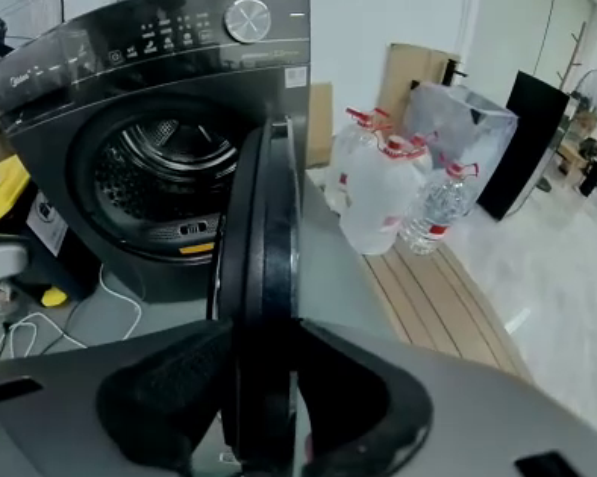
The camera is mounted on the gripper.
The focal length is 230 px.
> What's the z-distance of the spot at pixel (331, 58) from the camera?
0.941 m.
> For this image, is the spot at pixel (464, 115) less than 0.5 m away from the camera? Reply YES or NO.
NO.
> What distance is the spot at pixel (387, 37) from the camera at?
0.918 m.
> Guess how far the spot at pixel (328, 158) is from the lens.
1.336 m.
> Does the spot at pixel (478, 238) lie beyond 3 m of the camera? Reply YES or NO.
NO.
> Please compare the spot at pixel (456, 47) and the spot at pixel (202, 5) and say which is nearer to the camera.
The spot at pixel (202, 5).
